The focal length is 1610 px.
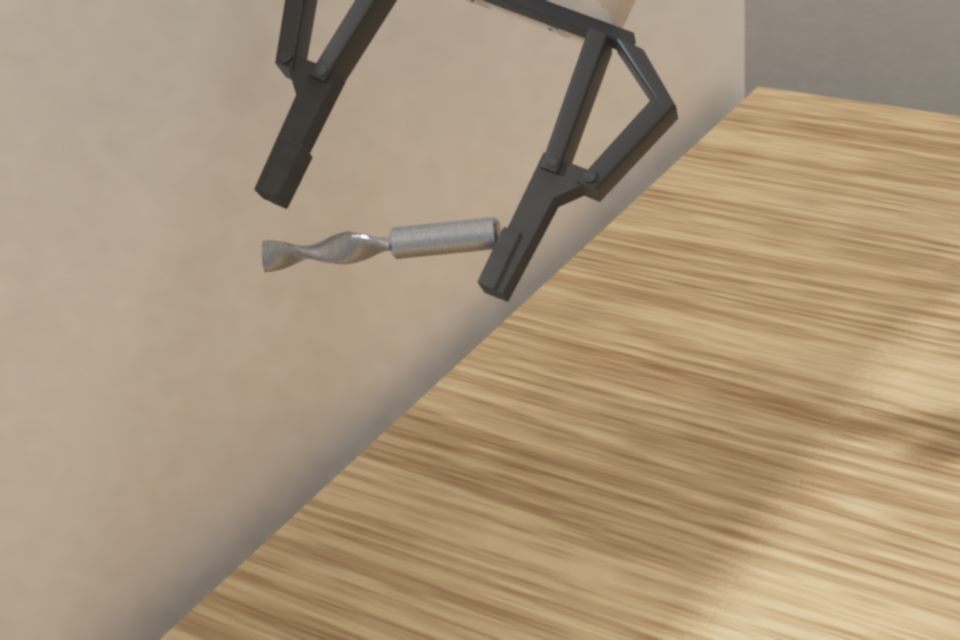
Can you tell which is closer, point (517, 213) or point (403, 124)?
point (517, 213)

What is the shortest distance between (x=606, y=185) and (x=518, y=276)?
45mm

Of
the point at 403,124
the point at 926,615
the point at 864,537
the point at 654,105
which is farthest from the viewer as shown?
the point at 403,124

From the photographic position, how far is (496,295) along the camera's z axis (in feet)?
1.88

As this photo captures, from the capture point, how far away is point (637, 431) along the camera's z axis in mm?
742

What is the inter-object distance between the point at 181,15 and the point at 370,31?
0.07 m

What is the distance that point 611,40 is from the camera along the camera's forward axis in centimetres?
58.2

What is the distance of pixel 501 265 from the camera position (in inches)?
22.26

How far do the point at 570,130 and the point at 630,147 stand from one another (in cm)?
2.2

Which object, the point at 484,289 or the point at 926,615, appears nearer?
the point at 484,289

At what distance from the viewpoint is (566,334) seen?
820 mm

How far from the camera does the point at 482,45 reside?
790 millimetres

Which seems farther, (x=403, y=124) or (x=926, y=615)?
(x=403, y=124)

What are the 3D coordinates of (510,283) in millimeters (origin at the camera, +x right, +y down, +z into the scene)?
(11, -13, 567)

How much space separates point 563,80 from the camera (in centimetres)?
86.8

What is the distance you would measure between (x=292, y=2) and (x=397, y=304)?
205 millimetres

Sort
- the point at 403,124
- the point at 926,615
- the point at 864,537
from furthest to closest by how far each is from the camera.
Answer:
the point at 403,124 > the point at 864,537 > the point at 926,615

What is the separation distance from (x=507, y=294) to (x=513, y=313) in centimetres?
27.3

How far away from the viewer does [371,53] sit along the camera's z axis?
2.338ft

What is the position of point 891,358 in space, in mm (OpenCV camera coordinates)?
(198, 19, 775)

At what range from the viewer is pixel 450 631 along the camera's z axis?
0.64 meters

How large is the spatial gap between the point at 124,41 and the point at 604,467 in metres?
0.28

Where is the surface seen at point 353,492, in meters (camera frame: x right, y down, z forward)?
(-0.057, 0.077, 0.721)
